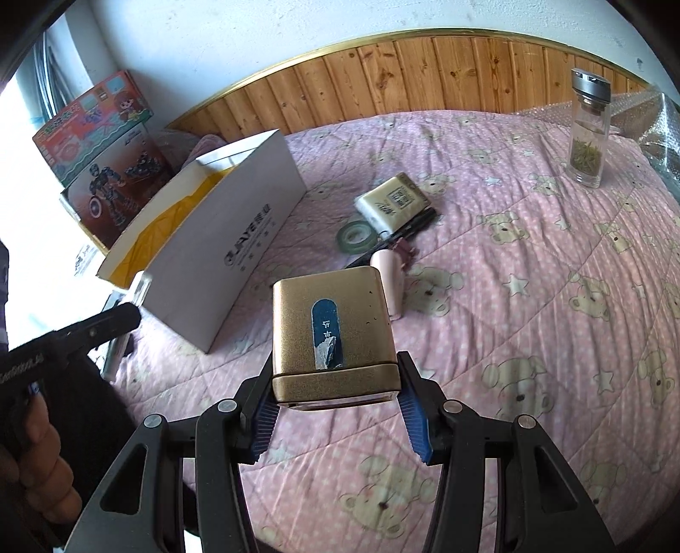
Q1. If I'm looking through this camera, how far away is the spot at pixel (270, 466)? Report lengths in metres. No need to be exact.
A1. 0.17

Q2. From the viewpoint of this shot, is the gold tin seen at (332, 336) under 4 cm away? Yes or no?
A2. No

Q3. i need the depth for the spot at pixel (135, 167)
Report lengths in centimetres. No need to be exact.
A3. 67

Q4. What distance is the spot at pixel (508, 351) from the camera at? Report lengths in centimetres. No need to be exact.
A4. 17

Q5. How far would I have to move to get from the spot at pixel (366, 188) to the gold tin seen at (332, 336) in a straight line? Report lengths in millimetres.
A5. 321

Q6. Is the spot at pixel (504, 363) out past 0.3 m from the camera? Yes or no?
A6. No

